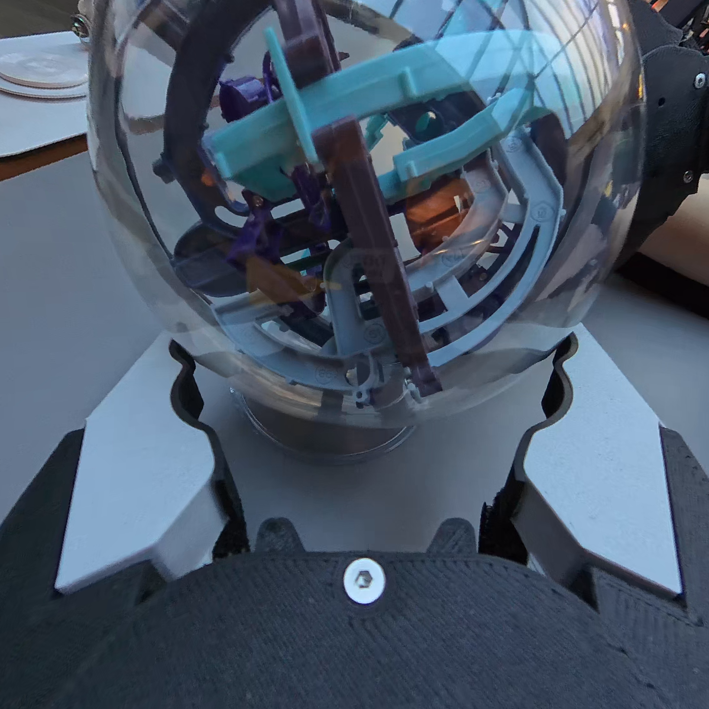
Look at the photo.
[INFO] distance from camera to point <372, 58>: 61 millimetres
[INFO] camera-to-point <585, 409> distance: 81 millimetres
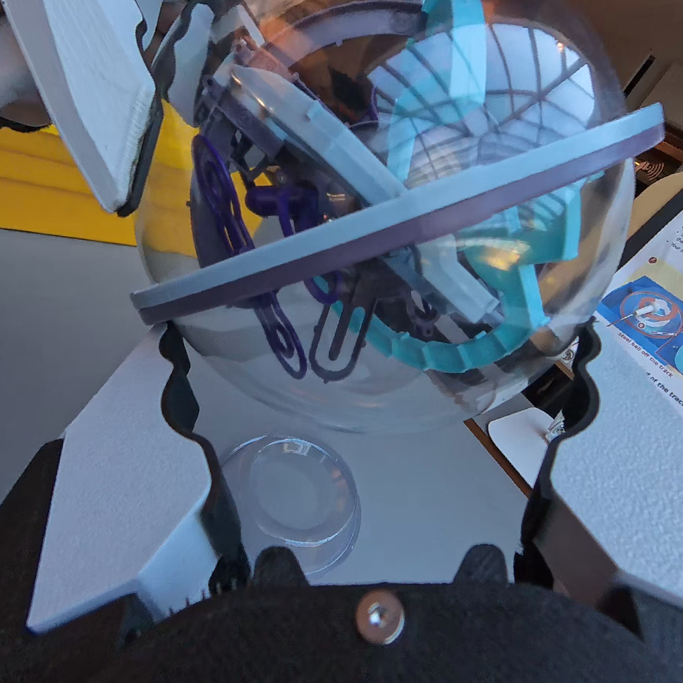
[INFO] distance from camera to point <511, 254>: 80 millimetres
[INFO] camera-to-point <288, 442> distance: 339 millimetres
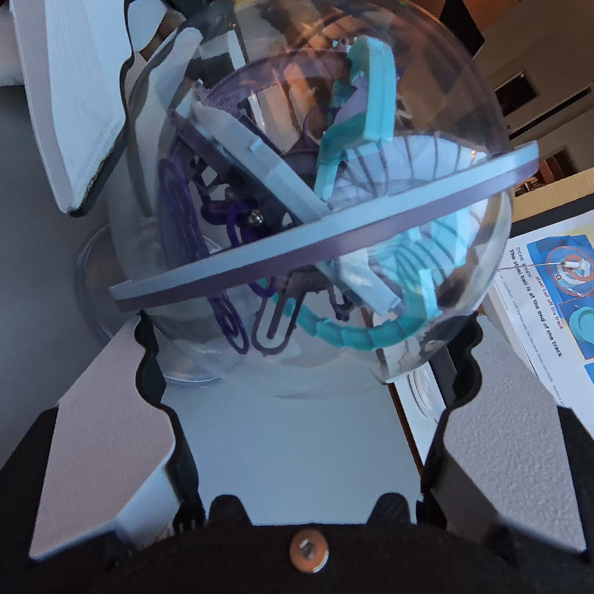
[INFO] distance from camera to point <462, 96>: 94 millimetres
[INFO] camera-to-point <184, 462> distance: 71 millimetres
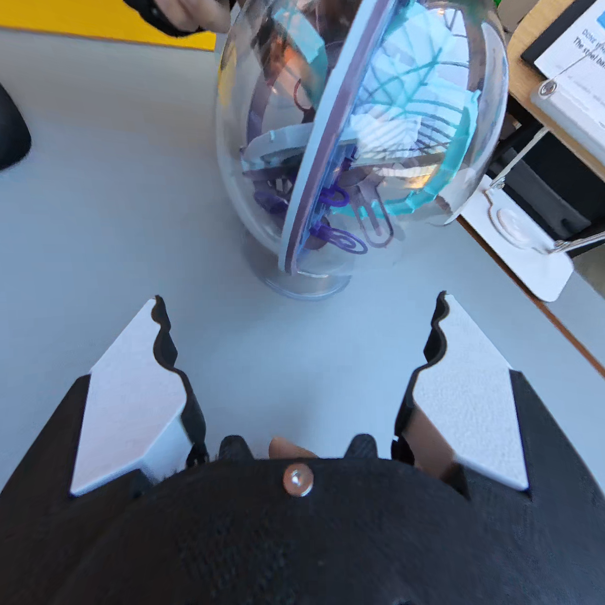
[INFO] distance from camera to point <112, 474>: 55 millimetres
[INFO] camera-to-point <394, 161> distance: 99 millimetres
